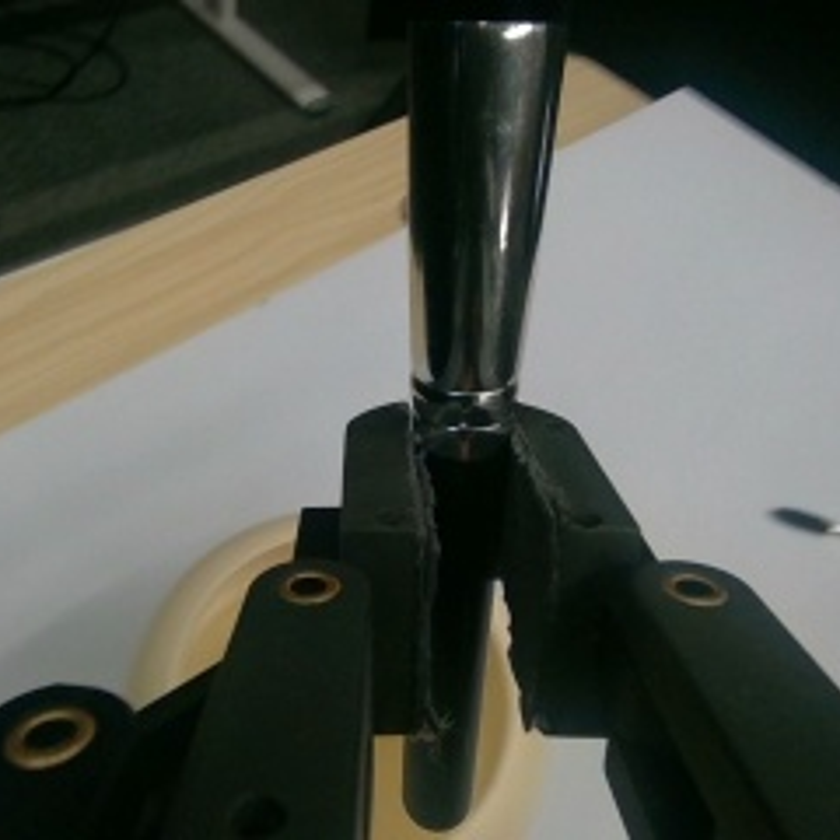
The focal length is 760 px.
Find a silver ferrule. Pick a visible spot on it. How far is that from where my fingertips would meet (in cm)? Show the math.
Where the fingertips would meet: pixel (453, 470), depth ≈ 11.4 cm
Silver ferrule: pixel (484, 61), depth ≈ 7.1 cm
Forward = object depth − fingertip depth = 7.1 − 11.4 = -4.3 cm
Right of the fingertips ≈ -0.1 cm
Down from the fingertips ≈ -4.1 cm
Straight-line distance = √(forward² + right² + down²) = √((-4.3)² + (-0.1)² + (-4.1)²) = 5.9 cm
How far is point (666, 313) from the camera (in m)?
0.418
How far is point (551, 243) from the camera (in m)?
0.434
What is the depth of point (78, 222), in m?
1.257
